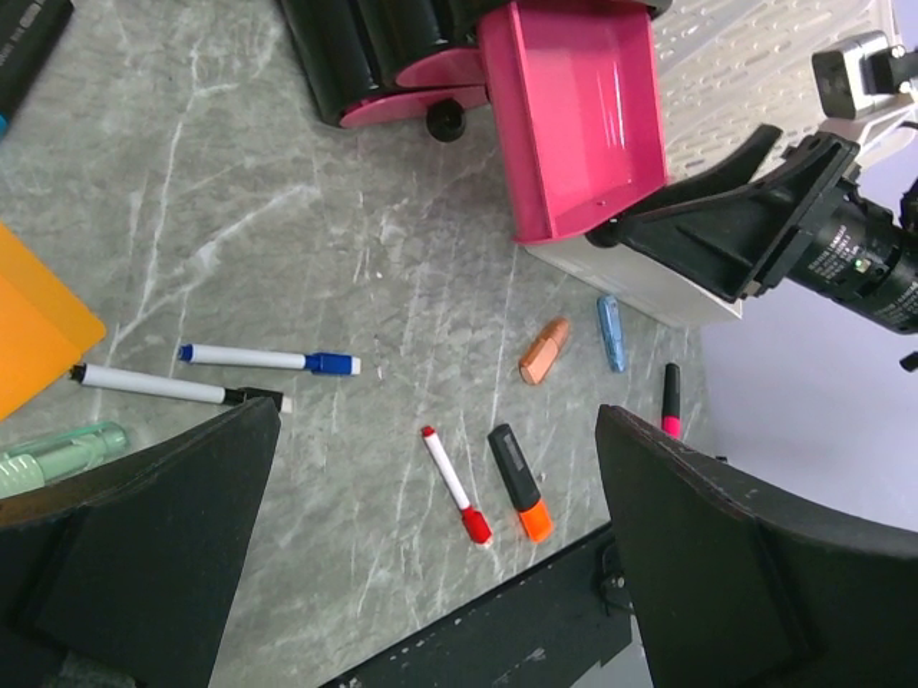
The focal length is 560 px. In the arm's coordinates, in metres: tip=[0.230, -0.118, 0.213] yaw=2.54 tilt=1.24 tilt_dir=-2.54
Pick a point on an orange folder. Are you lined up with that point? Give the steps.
Orange folder: pixel (49, 328)
Where the gripper would land if lowered straight down: (165, 432)
Offset right in the image ≈ -0.057 m
Offset up in the image ≈ 0.044 m
Image right, in the arm's axes = (cos(yaw), sin(yaw)) = (cos(2.54), sin(2.54)) = (-0.824, 0.566)
Image up, in the arm's axes = (-sin(yaw), cos(yaw)) = (-0.566, -0.824)
Move = offset right * image right + offset up * image up = -0.057 * (-0.824, 0.566) + 0.044 * (-0.566, -0.824) = (0.022, -0.069) m
Goal = tip + move = (0.230, -0.118) + (0.022, -0.069) = (0.252, -0.187) m
Length of the move = sqrt(0.022^2 + (-0.069)^2) = 0.072 m
Lined up (within 0.02 m)? 0.072 >= 0.02, so no
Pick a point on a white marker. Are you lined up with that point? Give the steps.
White marker: pixel (323, 364)
Where the gripper would land if lowered straight down: (165, 432)
Offset right in the image ≈ 0.084 m
Offset up in the image ≈ 0.044 m
Image right, in the arm's axes = (cos(yaw), sin(yaw)) = (cos(2.54), sin(2.54)) = (-0.824, 0.566)
Image up, in the arm's axes = (-sin(yaw), cos(yaw)) = (-0.566, -0.824)
Move = offset right * image right + offset up * image up = 0.084 * (-0.824, 0.566) + 0.044 * (-0.566, -0.824) = (-0.094, 0.011) m
Goal = tip + move = (0.230, -0.118) + (-0.094, 0.011) = (0.136, -0.107) m
Length of the move = sqrt((-0.094)^2 + 0.011^2) = 0.095 m
Lined up (within 0.02 m)? 0.095 >= 0.02, so no
